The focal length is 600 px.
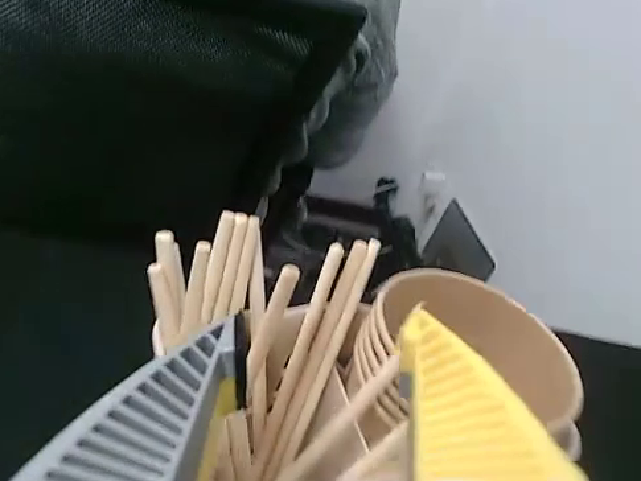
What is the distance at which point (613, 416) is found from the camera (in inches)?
19.43

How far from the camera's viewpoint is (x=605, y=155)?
3.163 ft

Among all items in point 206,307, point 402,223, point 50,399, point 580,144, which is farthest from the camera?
point 402,223

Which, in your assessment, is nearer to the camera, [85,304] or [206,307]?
[206,307]

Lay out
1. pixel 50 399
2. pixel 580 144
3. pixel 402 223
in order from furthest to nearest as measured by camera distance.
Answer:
pixel 402 223
pixel 580 144
pixel 50 399

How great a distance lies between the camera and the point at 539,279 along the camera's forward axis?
3.512ft

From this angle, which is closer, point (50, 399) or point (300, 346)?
point (300, 346)

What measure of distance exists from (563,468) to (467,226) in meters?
1.241

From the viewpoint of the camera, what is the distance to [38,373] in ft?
1.166

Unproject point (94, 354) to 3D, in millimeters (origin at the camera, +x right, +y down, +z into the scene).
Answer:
(-145, 73, 379)

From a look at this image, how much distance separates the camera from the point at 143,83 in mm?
546

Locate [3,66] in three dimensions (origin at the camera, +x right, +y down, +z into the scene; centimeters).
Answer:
(-29.5, -16.2, 53.6)

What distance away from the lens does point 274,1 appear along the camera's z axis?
1.591ft

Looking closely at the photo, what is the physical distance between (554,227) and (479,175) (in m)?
0.261

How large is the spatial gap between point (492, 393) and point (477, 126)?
1.261 m

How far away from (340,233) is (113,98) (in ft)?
3.717

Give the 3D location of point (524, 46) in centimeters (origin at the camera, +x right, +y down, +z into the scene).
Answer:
(39.4, -37.7, 119.0)

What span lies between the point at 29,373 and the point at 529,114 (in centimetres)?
102.8

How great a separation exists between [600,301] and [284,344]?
2.712ft

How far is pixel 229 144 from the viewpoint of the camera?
60.3cm

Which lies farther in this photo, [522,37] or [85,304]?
[522,37]

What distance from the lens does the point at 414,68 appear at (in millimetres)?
1473

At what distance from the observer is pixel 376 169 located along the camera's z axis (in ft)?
5.306
